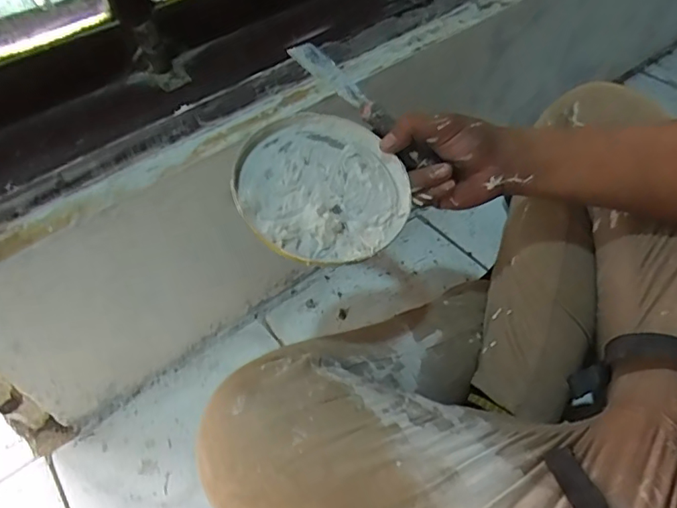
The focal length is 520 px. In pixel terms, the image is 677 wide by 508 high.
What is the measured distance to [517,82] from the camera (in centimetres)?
84.5

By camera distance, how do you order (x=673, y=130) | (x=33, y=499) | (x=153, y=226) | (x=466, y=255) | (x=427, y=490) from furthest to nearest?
1. (x=466, y=255)
2. (x=33, y=499)
3. (x=153, y=226)
4. (x=673, y=130)
5. (x=427, y=490)

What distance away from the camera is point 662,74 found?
1.115 m

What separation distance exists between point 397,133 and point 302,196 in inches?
4.18

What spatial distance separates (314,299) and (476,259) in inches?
10.25

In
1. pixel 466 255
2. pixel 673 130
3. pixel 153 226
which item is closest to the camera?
pixel 673 130

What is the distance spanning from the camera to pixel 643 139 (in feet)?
1.534

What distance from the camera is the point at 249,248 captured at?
2.034 ft

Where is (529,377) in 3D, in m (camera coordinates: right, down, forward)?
(0.202, 0.131, 0.546)

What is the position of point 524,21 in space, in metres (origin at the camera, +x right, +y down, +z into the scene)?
(0.273, -0.341, 0.758)

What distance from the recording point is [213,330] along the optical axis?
720 millimetres

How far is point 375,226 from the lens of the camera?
17.37 inches

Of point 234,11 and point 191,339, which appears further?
point 191,339

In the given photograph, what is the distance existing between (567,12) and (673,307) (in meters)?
0.560

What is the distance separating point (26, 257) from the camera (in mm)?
469

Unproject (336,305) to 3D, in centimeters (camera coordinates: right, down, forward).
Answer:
(-0.2, 7.5, 75.4)

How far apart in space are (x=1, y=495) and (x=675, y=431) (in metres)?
0.709

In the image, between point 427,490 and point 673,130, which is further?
point 673,130

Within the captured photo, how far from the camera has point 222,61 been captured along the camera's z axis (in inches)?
24.31

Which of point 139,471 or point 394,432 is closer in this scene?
point 394,432

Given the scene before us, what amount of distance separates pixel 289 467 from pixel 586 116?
19.45 inches

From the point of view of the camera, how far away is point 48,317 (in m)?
0.522

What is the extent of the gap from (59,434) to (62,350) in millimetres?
168
